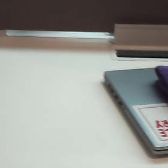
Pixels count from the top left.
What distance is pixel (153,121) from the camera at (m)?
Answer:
Estimated at 0.399 m.
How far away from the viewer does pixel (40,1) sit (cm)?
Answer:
Looks like 74.4 cm.
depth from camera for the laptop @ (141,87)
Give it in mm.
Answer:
Approximately 490 mm.
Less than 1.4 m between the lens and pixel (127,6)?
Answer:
yes
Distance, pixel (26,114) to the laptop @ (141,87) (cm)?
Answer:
Close to 20.7 cm.
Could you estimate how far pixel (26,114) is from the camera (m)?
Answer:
It's 0.440 m away.
